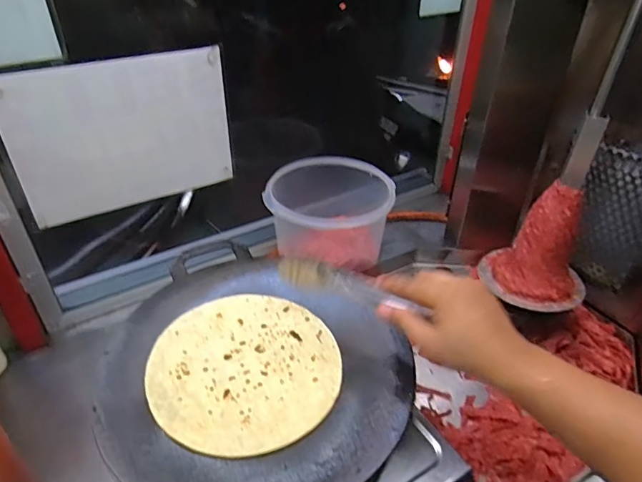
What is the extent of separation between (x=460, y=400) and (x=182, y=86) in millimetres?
581

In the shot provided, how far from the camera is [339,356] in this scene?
533 mm

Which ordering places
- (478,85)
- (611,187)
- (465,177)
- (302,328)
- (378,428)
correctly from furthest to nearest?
1. (465,177)
2. (478,85)
3. (611,187)
4. (302,328)
5. (378,428)

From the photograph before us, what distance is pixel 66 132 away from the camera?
2.055 ft

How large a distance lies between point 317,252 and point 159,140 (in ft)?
1.066

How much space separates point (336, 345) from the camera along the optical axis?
0.544 meters

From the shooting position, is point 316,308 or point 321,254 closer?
point 316,308

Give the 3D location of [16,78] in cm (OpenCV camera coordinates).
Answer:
(-36.8, -19.7, 56.8)

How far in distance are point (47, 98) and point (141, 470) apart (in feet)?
1.515

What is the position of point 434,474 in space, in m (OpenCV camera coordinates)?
(0.113, 0.233, 0.469)

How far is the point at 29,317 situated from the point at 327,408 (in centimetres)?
52.0

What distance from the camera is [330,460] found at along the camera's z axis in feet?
1.429

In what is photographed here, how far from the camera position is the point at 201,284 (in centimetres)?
62.1

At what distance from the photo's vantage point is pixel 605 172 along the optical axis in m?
0.627

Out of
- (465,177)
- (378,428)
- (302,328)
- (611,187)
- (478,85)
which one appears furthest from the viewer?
(465,177)

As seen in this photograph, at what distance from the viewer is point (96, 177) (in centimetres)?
68.3

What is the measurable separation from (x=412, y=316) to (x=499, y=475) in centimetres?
24.0

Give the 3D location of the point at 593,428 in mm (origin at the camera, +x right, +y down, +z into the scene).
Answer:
(219, 150, 377)

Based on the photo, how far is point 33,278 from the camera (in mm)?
707

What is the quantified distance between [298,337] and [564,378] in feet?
0.927

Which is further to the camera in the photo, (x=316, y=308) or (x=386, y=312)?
(x=316, y=308)

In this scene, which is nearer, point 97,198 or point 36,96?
point 36,96

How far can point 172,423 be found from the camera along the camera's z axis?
467mm
